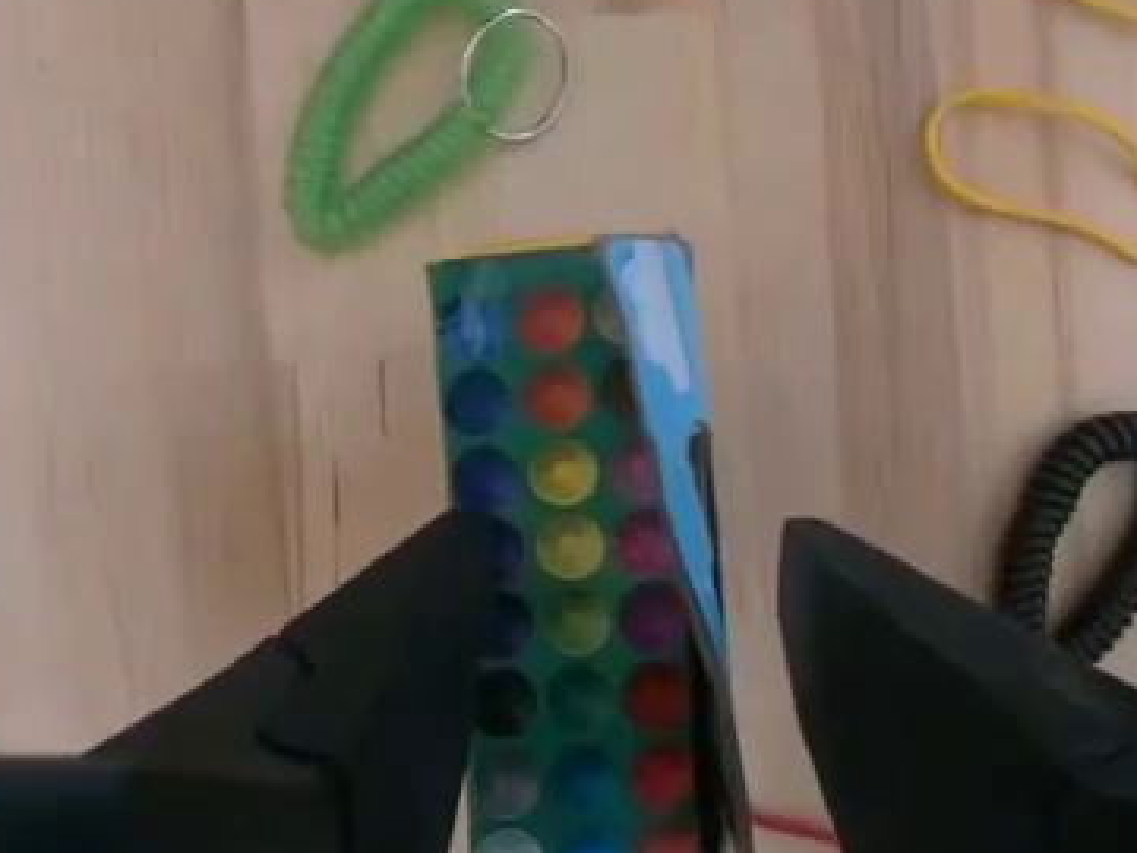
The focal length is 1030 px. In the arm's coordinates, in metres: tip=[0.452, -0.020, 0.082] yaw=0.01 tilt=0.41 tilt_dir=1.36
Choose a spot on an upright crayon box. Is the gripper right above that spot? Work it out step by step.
Upright crayon box: pixel (500, 488)
Spot straight below the gripper: (656, 556)
Offset right in the picture: about -0.017 m
Offset up in the picture: about 0.007 m
Picture right, in the arm's axes = (cos(yaw), sin(yaw)) = (cos(0.01), sin(0.01)) = (1.000, 0.010)
Picture up, in the arm's axes = (-sin(yaw), cos(yaw)) = (-0.010, 1.000)
Move = offset right * picture right + offset up * picture up = -0.017 * (1.000, 0.010) + 0.007 * (-0.010, 1.000) = (-0.017, 0.007) m
New position = tip + move = (0.452, -0.020) + (-0.017, 0.007) = (0.435, -0.013) m
Distance to move = sqrt((-0.017)^2 + 0.007^2) = 0.018 m
Lined up (within 0.02 m)? 0.018 < 0.02, so yes
